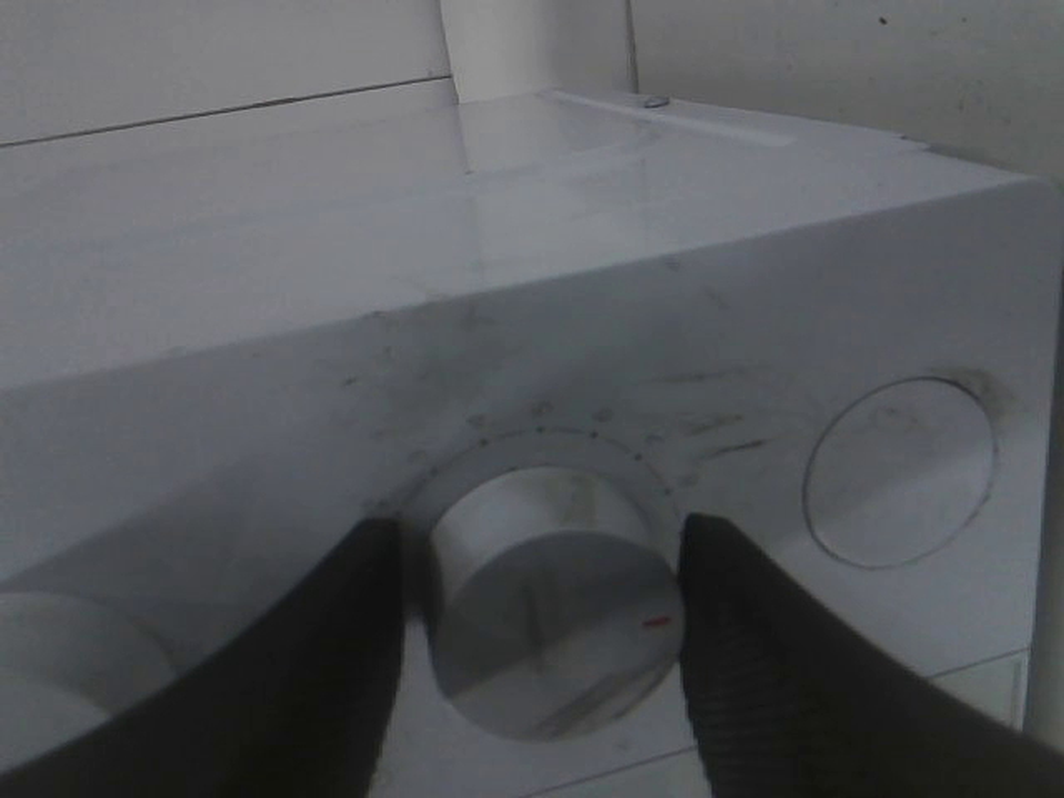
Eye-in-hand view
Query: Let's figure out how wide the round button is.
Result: Approx. 1.4in
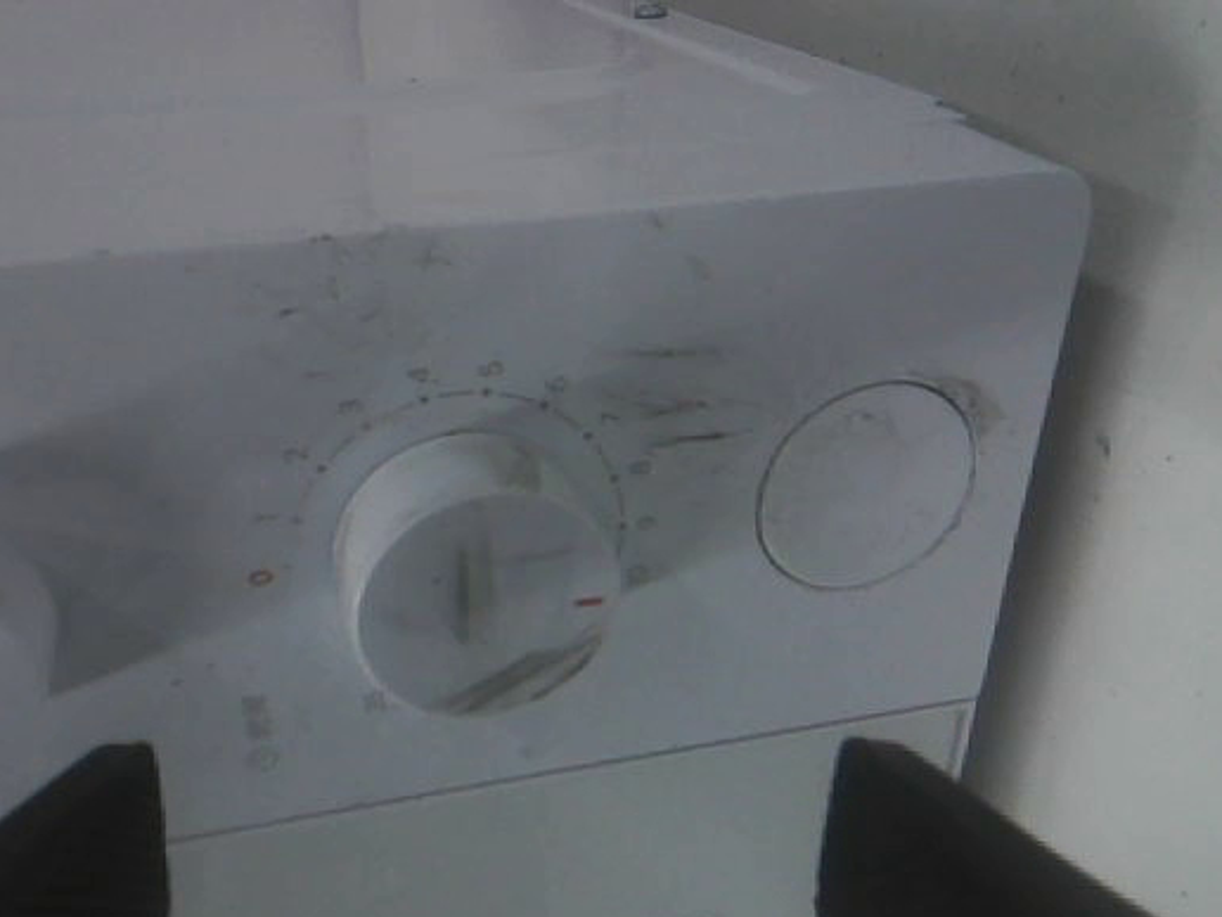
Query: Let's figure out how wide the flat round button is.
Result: Approx. 1.4in
